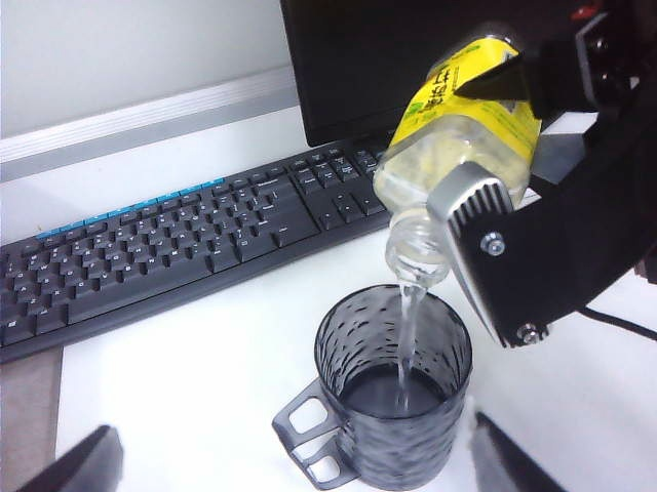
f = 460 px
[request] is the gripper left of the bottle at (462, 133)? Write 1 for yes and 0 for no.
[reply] 1
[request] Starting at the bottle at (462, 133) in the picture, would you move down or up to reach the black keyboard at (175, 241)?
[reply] Down
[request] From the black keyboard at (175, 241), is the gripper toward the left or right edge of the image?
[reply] Right
